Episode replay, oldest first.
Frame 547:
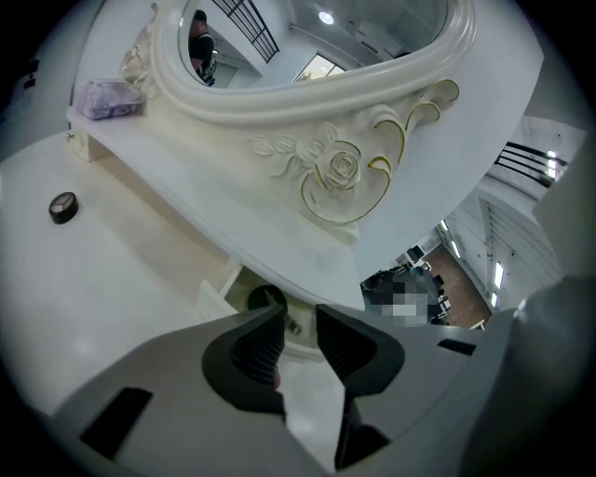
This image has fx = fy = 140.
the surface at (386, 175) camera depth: 171 mm.
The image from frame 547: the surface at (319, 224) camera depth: 233 mm.
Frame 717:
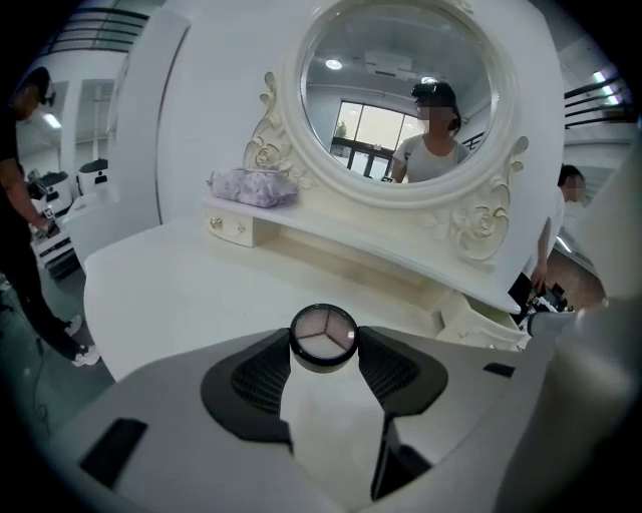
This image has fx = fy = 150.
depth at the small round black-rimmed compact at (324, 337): 93 mm.
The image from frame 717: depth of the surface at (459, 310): 165 mm.
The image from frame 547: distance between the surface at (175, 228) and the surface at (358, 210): 282 mm.
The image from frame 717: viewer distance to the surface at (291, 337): 91 mm.
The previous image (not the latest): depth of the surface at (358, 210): 208 mm.
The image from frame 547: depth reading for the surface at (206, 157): 178 mm.
